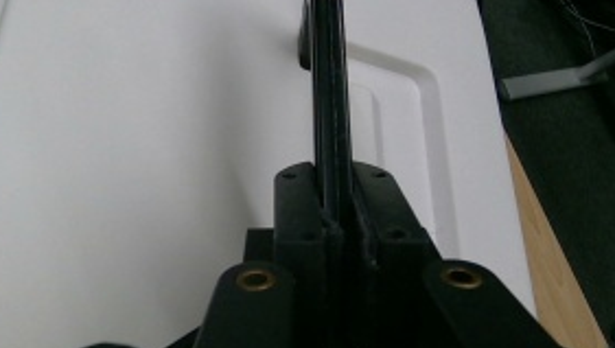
### Where in the image do you see a white rectangular lid, and how far from the camera (in centimeters)? Answer "n/a" if you can't see it.
(156,123), 16.2 centimetres

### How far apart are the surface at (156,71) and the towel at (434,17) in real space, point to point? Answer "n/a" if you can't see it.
n/a

